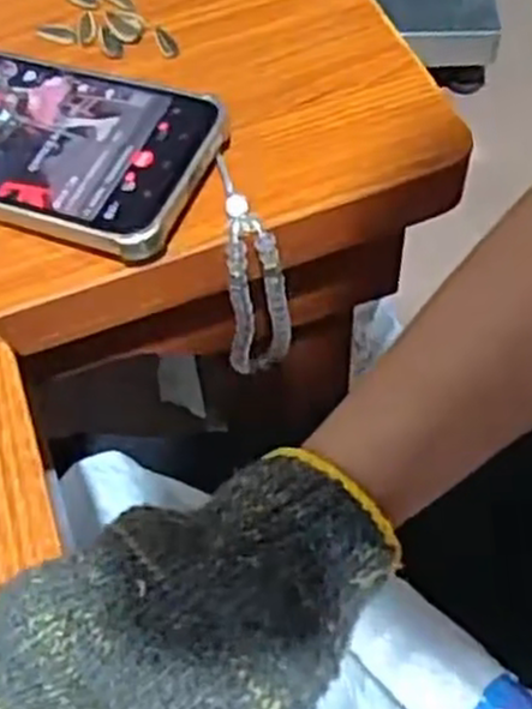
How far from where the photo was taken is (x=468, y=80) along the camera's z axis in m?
1.137

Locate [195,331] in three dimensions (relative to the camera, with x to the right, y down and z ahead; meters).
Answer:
(-0.034, -0.011, 0.442)

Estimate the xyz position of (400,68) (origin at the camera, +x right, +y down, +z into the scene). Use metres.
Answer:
(0.059, -0.126, 0.398)

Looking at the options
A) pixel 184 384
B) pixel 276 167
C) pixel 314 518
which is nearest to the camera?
pixel 314 518

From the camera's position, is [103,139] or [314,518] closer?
[314,518]

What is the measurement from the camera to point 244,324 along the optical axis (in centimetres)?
39.2

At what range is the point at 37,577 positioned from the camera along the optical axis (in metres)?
0.222

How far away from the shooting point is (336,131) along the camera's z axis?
0.382m

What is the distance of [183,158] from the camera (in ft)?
1.153

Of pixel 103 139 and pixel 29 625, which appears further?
pixel 103 139

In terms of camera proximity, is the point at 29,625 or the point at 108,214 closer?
the point at 29,625

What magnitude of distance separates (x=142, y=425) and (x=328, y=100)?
0.239 meters

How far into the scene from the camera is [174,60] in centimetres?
40.7

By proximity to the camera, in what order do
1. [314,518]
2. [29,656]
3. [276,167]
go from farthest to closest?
[276,167], [314,518], [29,656]

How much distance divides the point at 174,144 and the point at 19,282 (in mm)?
82

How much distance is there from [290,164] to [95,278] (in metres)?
0.093

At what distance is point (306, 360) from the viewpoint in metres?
0.535

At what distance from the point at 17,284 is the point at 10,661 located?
17.3cm

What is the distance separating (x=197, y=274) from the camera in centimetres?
36.5

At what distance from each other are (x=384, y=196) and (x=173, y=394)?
218mm

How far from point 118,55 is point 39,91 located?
0.049 metres

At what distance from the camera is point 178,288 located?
1.204 feet

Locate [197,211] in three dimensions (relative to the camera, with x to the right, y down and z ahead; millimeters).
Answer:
(-27, -57, 361)
